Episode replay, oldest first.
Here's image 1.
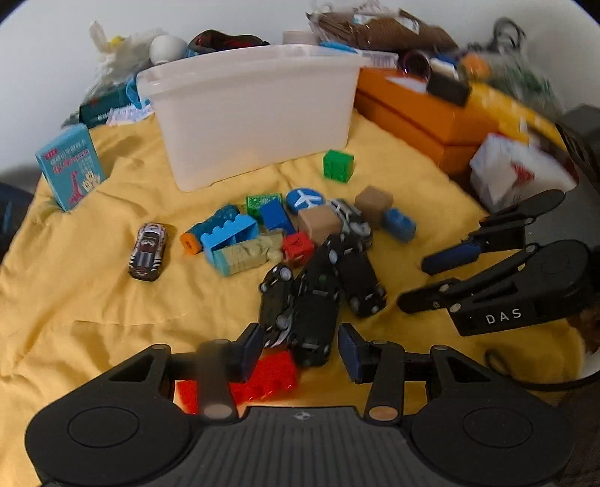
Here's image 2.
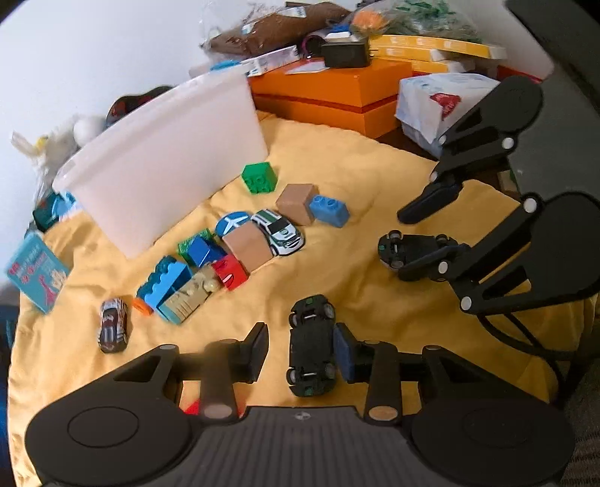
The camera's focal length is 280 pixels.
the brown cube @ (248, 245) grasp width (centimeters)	3
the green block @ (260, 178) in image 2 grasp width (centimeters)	4
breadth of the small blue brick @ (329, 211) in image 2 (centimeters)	2
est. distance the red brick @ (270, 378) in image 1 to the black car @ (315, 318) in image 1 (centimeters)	5
